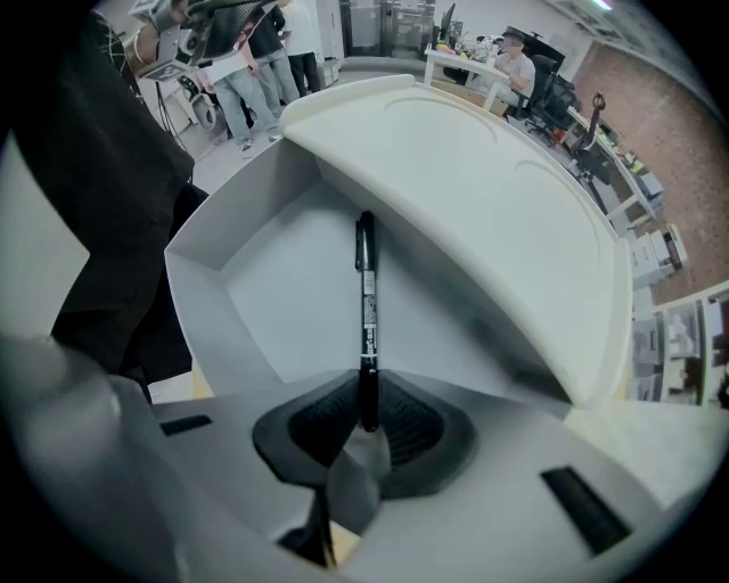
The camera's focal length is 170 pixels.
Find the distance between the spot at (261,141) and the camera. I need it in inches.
Approx. 52.1 in
